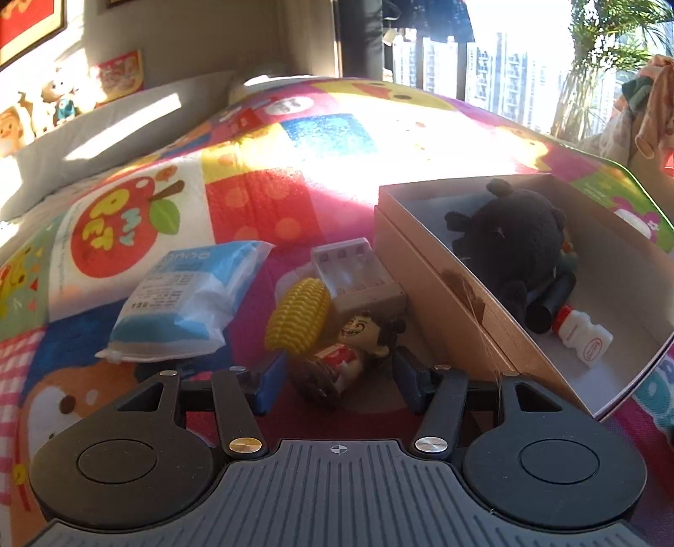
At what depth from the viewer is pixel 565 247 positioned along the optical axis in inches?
8.73

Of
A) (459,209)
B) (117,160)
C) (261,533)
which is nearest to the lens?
(261,533)

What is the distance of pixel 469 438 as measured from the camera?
5.07 inches

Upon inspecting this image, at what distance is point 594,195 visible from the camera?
13.44 inches

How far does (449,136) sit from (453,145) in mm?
21

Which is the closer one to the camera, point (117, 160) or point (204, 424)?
point (204, 424)

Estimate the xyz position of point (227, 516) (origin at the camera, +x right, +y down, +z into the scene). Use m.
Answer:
(-0.019, 0.041, 0.040)

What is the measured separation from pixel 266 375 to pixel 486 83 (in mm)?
3089

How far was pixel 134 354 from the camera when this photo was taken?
15.5 cm

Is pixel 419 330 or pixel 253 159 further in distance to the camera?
pixel 253 159

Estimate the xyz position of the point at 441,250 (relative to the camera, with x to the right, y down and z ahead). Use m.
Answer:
(0.052, -0.014, 0.154)

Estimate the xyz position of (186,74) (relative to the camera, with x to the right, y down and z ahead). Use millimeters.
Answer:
(-658, -888, 1043)

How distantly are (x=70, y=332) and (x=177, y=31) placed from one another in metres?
1.42

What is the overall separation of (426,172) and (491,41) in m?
2.77

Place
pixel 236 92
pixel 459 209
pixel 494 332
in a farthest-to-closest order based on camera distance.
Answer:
pixel 236 92
pixel 459 209
pixel 494 332

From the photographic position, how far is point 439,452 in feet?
0.19

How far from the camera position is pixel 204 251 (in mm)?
204

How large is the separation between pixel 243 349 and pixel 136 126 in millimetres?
1214

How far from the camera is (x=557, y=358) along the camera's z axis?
0.546ft

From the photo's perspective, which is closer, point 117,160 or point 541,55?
point 117,160

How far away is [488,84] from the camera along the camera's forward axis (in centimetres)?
219.5

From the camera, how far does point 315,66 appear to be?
2.895 feet
